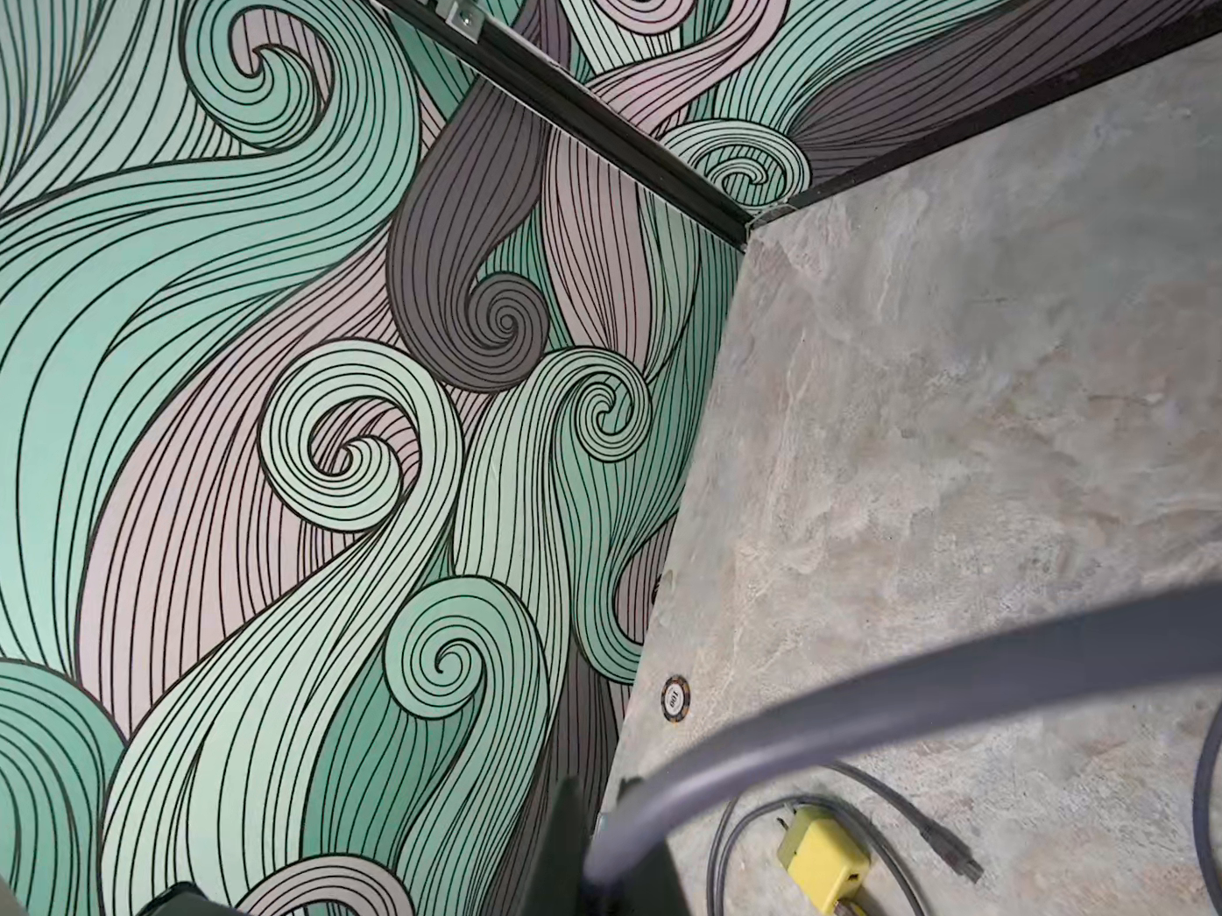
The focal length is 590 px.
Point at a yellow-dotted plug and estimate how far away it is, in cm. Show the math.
Pixel: (822, 858)
Edges: (795, 881), (846, 832)
Span in the image = √((846 − 795)² + (881 − 832)²) = 71 px
Physical span ≈ 4.5 cm
Distance from the camera = focal length × physical span / span in the image = 590 × 4.5 / 71 = 37.4 cm
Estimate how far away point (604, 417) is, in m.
0.65
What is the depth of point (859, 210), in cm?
55.4
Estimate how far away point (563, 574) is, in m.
0.64
